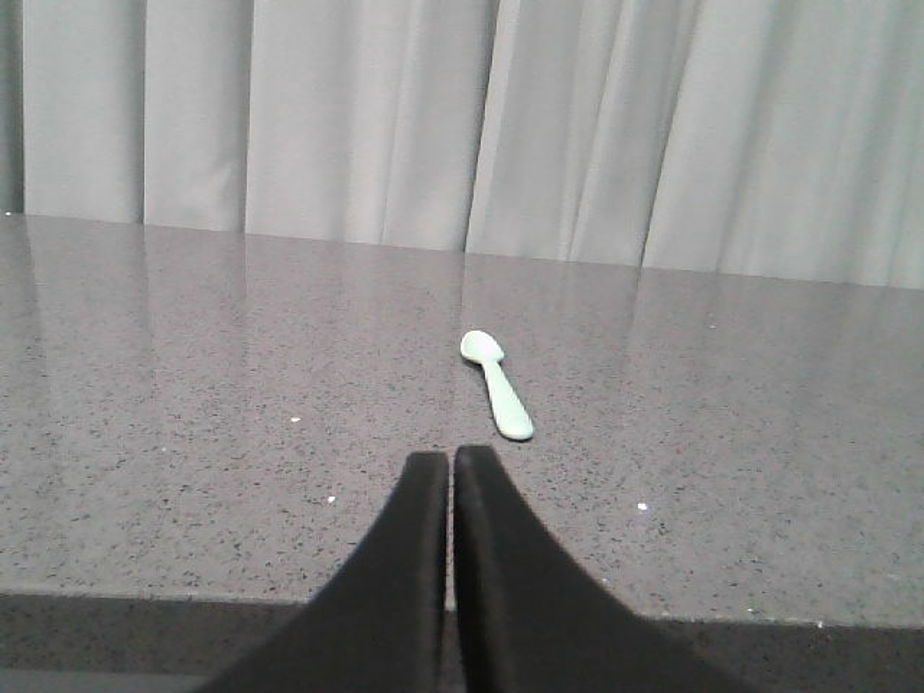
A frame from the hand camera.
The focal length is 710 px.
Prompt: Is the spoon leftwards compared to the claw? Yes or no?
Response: no

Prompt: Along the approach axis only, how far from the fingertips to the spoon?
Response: 0.393 m

